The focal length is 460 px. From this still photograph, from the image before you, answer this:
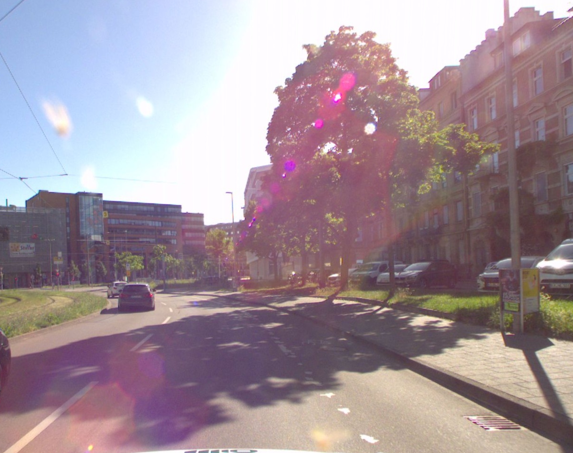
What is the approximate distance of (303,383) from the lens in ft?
21.0

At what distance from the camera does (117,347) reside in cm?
941

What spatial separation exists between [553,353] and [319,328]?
6.68 meters

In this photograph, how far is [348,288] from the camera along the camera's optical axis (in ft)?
85.1

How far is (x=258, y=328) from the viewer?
13280mm

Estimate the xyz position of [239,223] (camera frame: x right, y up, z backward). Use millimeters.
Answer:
(-6609, 342, -60978)

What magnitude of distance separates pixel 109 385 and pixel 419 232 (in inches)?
2027

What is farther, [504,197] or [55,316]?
[504,197]

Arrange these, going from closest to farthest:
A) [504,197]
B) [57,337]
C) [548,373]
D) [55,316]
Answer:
[548,373] → [57,337] → [55,316] → [504,197]

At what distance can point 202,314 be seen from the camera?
18.4 meters

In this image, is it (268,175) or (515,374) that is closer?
(515,374)

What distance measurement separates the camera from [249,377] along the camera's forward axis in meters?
6.53

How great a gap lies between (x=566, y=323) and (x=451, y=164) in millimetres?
10167

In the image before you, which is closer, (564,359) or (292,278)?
(564,359)

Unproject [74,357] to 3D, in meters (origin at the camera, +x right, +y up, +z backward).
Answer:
(-4.11, -2.46, -8.12)

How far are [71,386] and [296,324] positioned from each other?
29.5 ft

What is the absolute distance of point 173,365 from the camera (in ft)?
24.8

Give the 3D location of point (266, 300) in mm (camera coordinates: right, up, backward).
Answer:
(-1297, -4168, -25976)

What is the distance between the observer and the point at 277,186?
72.0ft

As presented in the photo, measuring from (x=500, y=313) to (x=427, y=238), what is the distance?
4178cm

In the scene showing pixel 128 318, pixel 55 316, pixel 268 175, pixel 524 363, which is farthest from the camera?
pixel 268 175

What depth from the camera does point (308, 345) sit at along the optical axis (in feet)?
32.6

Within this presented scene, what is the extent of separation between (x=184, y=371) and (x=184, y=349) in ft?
7.80
